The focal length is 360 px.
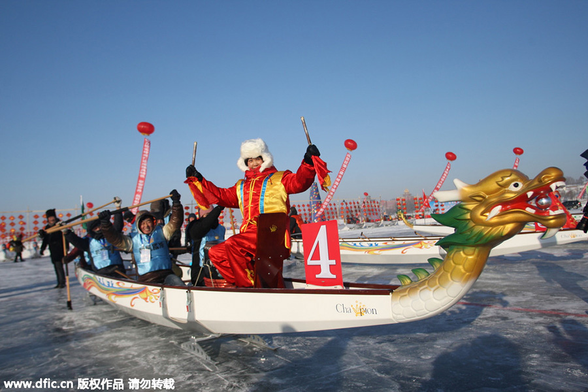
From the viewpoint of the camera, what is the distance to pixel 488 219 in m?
2.02

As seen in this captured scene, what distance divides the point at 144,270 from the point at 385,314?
3184 millimetres

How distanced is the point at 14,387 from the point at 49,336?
5.24 feet

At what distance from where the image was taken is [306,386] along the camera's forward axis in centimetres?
256

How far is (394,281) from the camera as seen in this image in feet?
20.3

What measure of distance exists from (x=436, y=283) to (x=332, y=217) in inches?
896

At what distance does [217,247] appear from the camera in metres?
3.22

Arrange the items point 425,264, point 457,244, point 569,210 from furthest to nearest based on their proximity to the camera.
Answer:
point 569,210, point 425,264, point 457,244

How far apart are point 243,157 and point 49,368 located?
2646 mm

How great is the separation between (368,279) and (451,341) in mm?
3463

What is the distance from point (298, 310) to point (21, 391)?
230 cm

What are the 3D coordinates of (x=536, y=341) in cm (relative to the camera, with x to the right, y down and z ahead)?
(211, 127, 310)

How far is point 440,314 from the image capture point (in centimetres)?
420

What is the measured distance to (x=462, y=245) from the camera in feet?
6.90

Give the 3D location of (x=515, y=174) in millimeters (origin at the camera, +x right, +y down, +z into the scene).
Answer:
(1249, -124, 2008)

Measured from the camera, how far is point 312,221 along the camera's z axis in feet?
64.5

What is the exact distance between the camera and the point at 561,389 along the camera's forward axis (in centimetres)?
227

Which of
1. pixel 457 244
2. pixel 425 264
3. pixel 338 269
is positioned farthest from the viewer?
pixel 425 264

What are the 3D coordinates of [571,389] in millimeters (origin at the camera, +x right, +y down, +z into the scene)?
(1776, 1233, 2271)

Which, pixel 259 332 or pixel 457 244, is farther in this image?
pixel 259 332

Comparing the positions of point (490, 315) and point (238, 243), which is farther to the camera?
point (490, 315)

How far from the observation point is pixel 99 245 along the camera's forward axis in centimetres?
604

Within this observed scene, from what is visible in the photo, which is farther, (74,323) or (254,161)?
(74,323)
